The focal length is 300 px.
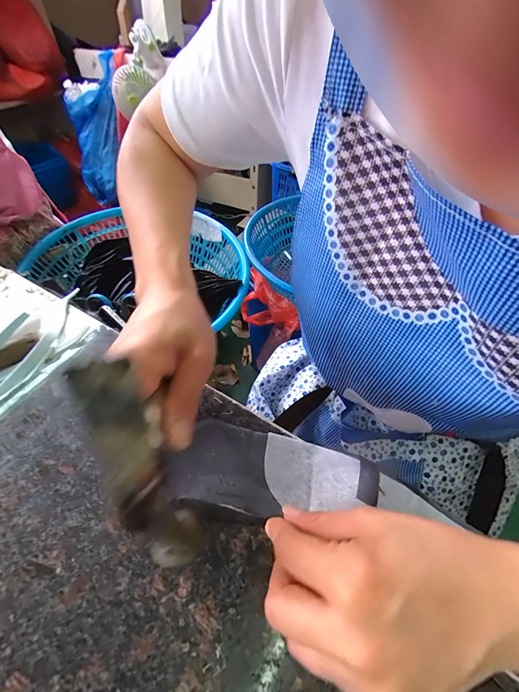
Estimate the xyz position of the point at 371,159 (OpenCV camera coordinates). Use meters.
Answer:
(0.071, -0.117, 0.190)

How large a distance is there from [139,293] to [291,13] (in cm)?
20.2

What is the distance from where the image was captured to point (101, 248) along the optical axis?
819mm

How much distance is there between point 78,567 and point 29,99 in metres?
2.105

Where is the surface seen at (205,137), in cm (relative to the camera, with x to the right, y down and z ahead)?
(-4.6, -17.9, 25.9)

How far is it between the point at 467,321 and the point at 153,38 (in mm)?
1800

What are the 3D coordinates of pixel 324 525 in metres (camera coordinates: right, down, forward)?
(0.041, 0.113, 0.191)

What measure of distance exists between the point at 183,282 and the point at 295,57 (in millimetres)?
160

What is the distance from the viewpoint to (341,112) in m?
0.184

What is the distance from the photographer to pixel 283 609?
159 mm

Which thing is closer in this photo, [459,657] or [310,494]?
[459,657]

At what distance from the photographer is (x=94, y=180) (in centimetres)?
152.2

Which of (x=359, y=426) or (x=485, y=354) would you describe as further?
(x=359, y=426)

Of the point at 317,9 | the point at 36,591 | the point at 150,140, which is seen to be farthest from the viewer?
the point at 150,140

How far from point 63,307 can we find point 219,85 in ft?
1.010

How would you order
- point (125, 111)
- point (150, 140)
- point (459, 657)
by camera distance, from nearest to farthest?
point (459, 657) → point (150, 140) → point (125, 111)

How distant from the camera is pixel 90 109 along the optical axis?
1.411 meters

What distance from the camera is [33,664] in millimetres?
172

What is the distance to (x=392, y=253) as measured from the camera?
207 millimetres

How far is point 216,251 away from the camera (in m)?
0.861

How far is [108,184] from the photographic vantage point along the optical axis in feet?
5.178

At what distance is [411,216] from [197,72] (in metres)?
0.202

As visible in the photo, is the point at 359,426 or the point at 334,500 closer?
the point at 334,500
